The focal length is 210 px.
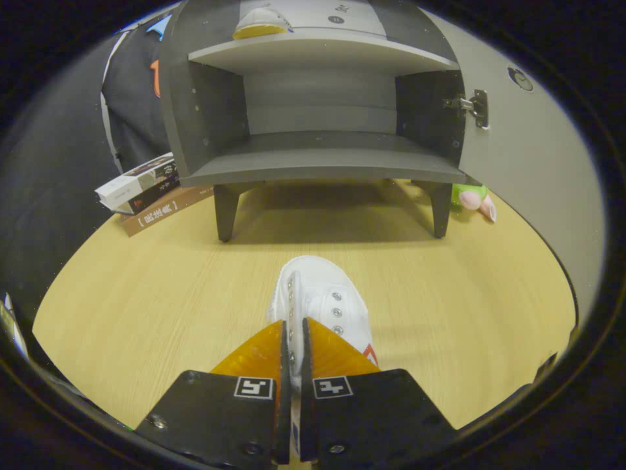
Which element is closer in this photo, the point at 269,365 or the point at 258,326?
the point at 269,365

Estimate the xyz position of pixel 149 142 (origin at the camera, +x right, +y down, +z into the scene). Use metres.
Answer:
(-0.666, -0.456, 0.590)

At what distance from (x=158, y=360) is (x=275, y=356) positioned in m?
0.149

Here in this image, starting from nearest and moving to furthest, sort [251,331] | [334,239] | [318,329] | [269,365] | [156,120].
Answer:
[269,365]
[318,329]
[251,331]
[334,239]
[156,120]

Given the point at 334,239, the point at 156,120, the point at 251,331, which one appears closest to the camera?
the point at 251,331

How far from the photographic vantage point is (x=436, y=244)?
274mm

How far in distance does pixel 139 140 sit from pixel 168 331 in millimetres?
926

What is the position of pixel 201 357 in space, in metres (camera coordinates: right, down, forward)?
(-0.099, 0.130, 0.140)

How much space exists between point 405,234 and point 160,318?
1.150ft

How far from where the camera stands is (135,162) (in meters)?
0.616

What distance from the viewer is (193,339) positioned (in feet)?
0.513

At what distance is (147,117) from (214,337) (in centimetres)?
94.4

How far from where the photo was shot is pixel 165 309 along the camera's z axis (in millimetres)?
182

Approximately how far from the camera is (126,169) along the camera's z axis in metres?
0.618

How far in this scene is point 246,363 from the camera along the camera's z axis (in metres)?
0.081

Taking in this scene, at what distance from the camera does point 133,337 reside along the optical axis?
0.137m

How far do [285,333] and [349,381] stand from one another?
66 millimetres

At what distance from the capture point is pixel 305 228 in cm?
30.9

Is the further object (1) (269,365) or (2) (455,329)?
(2) (455,329)

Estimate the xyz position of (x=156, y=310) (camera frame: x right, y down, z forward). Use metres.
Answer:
(-0.179, 0.101, 0.177)

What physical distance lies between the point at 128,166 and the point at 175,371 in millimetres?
995

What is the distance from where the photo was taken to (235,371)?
7.3 cm

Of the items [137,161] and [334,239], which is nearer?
[334,239]
